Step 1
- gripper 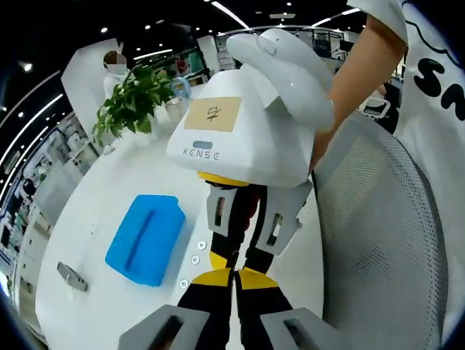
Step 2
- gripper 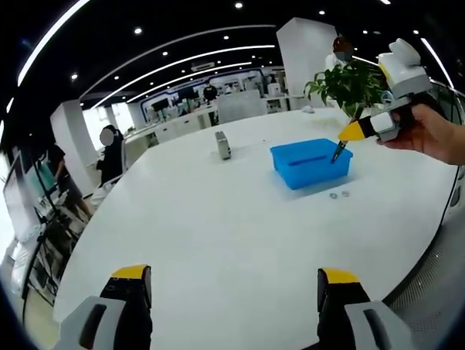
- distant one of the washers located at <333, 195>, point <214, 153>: point <214, 153>
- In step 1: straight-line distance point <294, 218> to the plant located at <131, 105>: 23 inches
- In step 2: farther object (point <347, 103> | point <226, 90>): point <226, 90>
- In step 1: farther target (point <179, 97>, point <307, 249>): point <179, 97>
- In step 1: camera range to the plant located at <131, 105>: 18 inches
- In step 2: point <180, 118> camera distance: 96 inches
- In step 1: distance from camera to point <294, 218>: 4 inches
